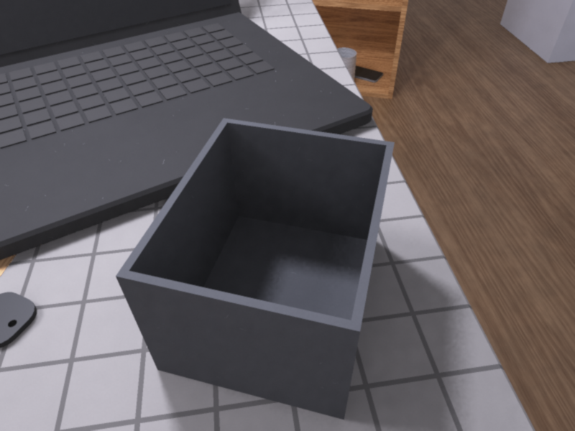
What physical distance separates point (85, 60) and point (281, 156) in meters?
0.254

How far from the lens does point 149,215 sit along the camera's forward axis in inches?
10.55

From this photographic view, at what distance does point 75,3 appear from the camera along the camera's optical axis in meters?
0.394

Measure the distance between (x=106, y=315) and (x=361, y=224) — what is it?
0.445ft

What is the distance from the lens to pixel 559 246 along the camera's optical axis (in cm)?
110.1

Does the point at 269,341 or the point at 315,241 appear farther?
the point at 315,241

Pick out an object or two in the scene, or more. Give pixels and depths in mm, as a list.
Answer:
- bin (267, 248): 245 mm

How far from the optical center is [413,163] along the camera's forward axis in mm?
1340

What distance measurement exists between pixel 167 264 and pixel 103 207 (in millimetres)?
96

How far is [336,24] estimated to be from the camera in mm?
1745

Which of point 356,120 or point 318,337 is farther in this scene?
point 356,120

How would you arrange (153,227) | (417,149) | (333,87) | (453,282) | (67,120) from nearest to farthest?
1. (153,227)
2. (453,282)
3. (67,120)
4. (333,87)
5. (417,149)

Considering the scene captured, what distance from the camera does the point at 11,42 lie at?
0.380 metres

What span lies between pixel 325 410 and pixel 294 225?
0.342 feet

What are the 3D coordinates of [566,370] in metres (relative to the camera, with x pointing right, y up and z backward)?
(0.536, -0.298, -0.875)

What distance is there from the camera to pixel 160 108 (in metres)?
0.331

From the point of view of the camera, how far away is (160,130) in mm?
310

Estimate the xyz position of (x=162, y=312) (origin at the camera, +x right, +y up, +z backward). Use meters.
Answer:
(-0.044, -0.035, -0.161)
